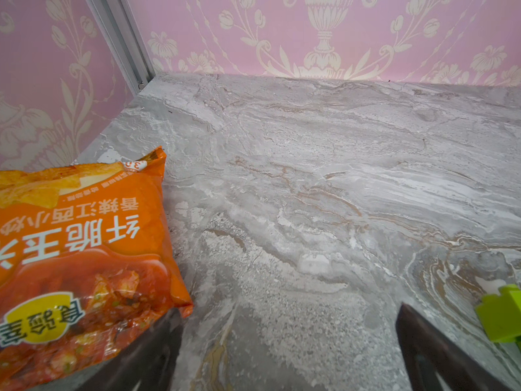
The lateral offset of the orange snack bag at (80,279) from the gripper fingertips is 0.113 m left.
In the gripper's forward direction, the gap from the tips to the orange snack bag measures 0.023 m.
